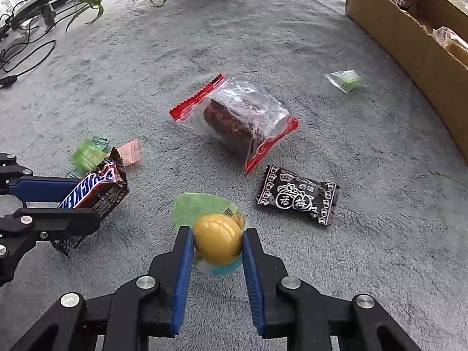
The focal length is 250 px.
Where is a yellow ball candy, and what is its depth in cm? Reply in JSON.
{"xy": [216, 233], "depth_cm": 12.0}
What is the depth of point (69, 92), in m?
0.262
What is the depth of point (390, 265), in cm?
12.0
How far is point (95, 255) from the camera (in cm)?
15.8
